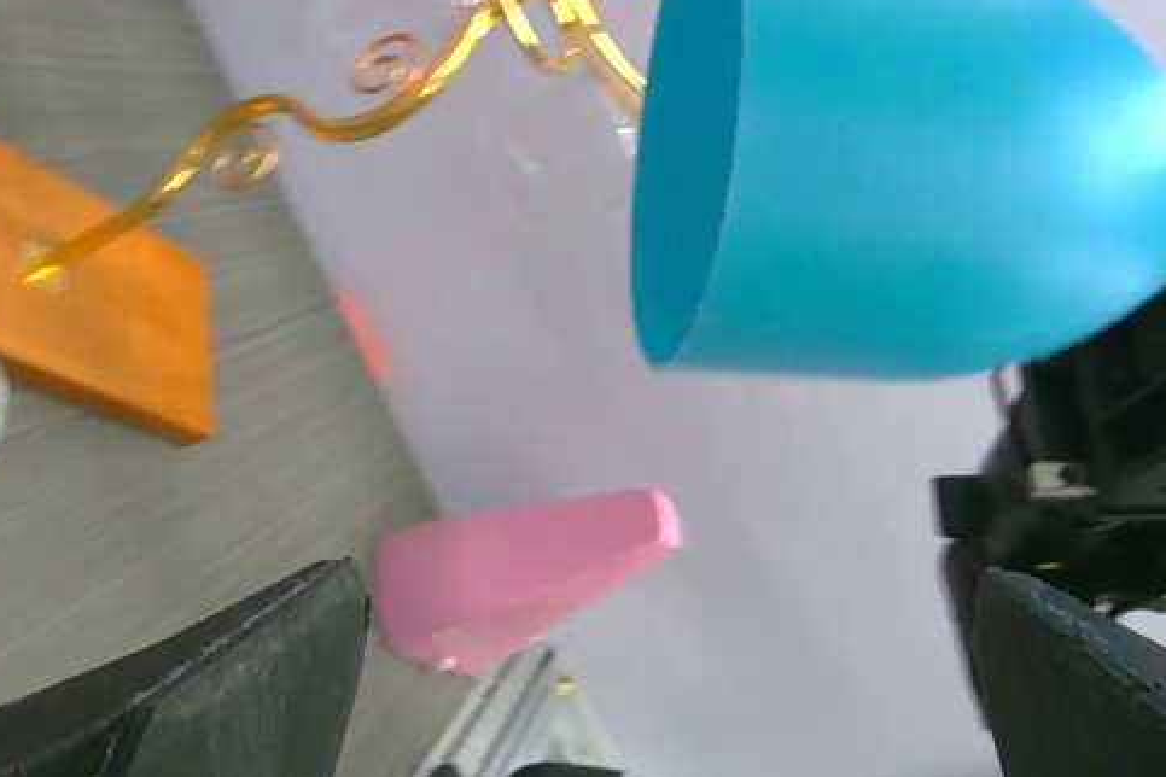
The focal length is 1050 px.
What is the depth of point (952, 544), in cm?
45.4
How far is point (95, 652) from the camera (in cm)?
48.4
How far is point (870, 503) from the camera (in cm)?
81.9
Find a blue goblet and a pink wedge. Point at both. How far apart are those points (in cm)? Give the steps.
Blue goblet: pixel (928, 179), depth ≈ 16.0 cm
Pink wedge: pixel (488, 575), depth ≈ 69.2 cm
Gap in the image plane ≈ 20.8 cm
Depth gap = 69.2 - 16.0 = 53.2 cm
Straight-line distance = √(gap in the image plane² + depth gap²) = √(20.8² + 53.2²) = 57.1 cm
